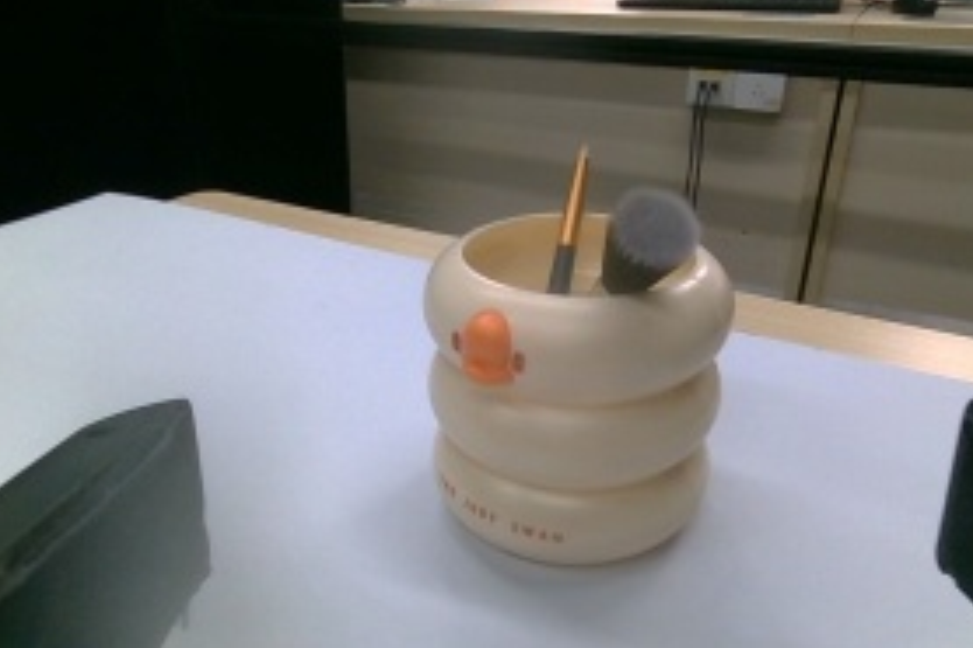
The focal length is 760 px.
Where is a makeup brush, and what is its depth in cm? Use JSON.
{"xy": [656, 222], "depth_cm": 20.2}
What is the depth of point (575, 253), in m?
0.28
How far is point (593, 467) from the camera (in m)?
0.23
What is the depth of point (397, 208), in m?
1.80
